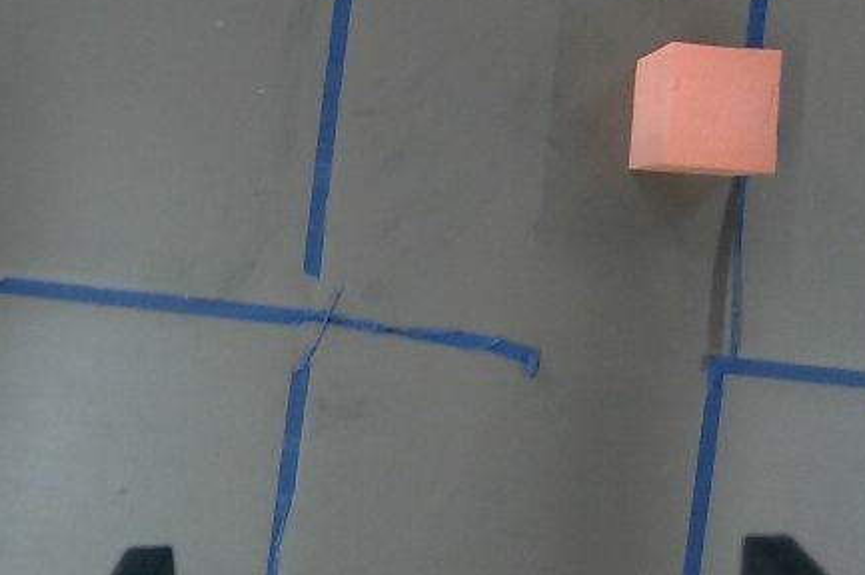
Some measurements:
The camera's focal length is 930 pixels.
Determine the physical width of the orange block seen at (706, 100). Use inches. 3.0
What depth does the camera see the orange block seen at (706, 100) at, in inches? 18.5
